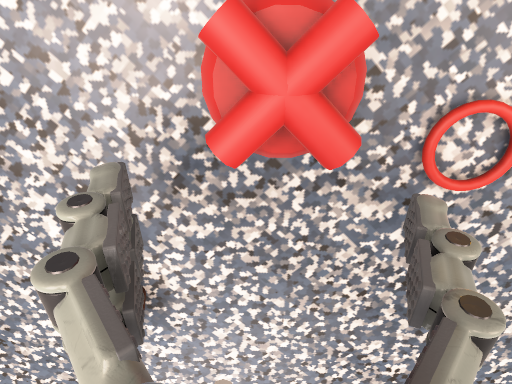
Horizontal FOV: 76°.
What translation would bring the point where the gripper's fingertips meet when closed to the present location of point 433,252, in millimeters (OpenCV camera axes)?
(55, 14, -32)

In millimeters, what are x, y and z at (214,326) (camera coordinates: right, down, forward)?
(-30, 96, 236)

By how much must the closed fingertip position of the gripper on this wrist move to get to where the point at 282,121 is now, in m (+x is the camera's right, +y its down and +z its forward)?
(0.000, -0.024, -0.068)

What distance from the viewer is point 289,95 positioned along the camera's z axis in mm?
73

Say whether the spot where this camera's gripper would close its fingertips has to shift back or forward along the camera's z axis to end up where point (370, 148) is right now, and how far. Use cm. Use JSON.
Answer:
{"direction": "forward", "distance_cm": 2.3}

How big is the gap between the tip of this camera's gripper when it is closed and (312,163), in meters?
0.043

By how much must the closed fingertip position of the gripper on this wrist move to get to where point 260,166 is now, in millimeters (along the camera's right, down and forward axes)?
(-4, -21, 30)

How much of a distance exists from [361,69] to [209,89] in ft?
0.128

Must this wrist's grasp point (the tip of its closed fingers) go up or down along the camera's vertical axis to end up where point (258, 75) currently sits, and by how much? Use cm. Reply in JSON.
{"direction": "up", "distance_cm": 3.3}

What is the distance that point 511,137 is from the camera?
16.1cm

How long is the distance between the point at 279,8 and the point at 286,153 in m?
0.036

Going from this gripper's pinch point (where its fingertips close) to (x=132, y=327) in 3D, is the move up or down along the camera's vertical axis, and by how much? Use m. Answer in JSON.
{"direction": "down", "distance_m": 0.037}

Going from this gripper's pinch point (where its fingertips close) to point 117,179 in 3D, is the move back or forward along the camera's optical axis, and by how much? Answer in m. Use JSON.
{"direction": "back", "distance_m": 0.023}

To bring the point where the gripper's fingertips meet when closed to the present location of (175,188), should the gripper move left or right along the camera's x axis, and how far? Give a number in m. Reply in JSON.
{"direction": "left", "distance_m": 0.051}

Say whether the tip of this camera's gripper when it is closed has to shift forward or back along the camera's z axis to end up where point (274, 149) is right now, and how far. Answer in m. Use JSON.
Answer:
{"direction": "back", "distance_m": 0.055}

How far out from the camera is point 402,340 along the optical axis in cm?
23.7

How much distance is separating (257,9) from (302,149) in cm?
3.6

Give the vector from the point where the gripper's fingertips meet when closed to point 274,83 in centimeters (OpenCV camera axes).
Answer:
(-0.2, -3.1, -7.3)

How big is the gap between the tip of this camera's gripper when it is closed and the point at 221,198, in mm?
47

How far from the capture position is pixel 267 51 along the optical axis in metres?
0.070
